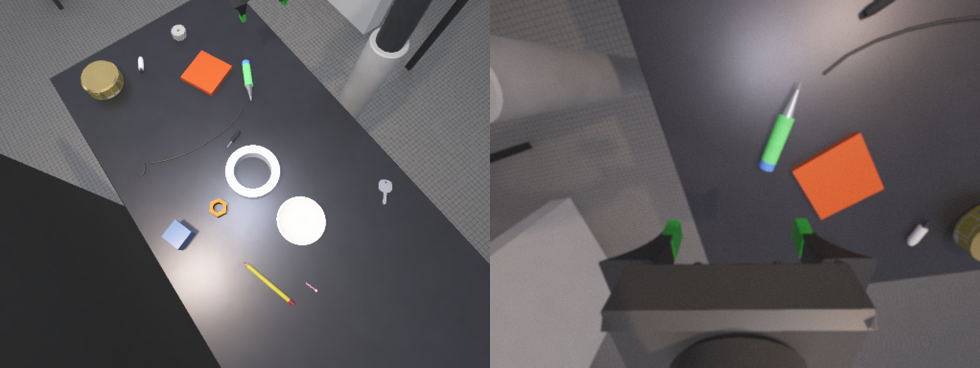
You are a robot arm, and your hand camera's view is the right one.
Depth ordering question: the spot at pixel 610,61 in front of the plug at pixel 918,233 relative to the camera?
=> no
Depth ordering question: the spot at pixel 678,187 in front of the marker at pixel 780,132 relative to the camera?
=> no
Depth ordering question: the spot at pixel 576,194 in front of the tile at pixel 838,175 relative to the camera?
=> no
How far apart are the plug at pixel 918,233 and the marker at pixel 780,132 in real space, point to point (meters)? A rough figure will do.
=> roughly 0.25 m
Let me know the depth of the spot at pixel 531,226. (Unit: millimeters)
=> I'd estimate 1135 mm.
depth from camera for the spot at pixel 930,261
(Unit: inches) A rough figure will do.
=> Approximately 14 in.
